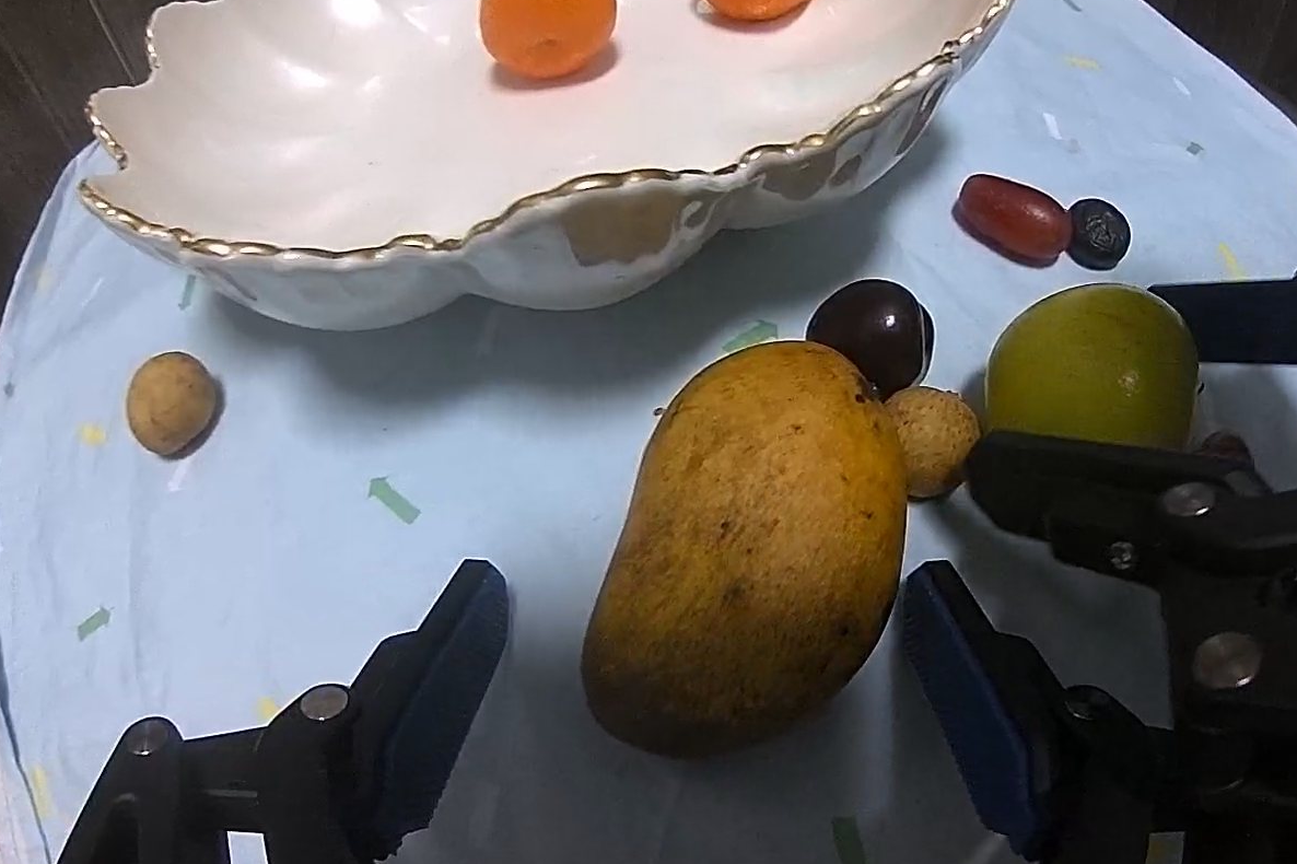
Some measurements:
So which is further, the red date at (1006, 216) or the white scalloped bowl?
For the red date at (1006, 216) versus the white scalloped bowl, the deeper object is the white scalloped bowl.
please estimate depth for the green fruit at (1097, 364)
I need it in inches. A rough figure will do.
Looking through the camera, the green fruit at (1097, 364) is about 4 inches away.
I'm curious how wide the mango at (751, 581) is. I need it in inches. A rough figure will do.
The real width of the mango at (751, 581) is roughly 2 inches.
